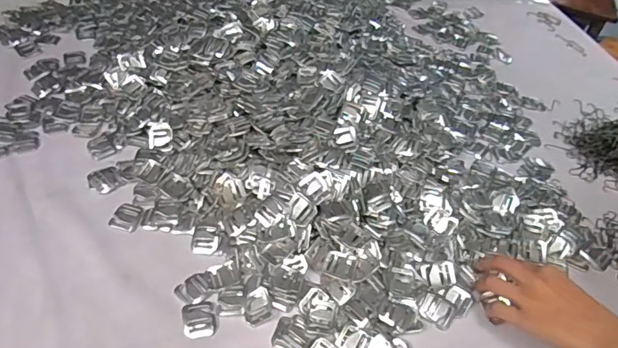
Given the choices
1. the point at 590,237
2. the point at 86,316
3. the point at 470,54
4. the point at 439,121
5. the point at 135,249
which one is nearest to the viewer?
the point at 86,316

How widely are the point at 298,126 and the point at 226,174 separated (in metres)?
0.11

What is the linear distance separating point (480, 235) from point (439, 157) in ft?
0.41

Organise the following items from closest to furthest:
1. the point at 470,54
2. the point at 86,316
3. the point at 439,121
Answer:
1. the point at 86,316
2. the point at 439,121
3. the point at 470,54

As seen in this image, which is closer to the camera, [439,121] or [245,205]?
[245,205]

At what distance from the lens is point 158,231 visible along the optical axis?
522 mm

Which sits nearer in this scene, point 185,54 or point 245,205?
point 245,205

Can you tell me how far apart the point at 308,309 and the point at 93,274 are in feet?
0.74

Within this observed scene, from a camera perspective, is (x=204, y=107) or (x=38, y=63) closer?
(x=204, y=107)

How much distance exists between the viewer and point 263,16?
0.71 metres

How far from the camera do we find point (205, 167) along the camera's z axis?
555 mm

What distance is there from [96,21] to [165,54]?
0.622 ft

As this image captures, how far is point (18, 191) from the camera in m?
0.54

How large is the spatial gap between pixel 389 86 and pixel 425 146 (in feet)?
0.34

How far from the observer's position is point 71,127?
0.61 meters

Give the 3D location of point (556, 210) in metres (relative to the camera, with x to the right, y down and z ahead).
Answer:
(0.313, 0.046, 0.584)

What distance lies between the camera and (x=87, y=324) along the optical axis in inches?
17.48

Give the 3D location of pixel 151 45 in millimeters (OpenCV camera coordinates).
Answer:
(-230, -189, 675)

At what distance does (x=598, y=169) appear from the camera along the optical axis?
0.65m

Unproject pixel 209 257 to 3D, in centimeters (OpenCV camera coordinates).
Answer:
(-10.8, 9.0, 50.0)

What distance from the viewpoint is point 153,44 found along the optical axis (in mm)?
676

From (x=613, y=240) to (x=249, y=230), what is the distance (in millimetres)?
445

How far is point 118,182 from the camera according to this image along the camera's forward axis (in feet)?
1.82
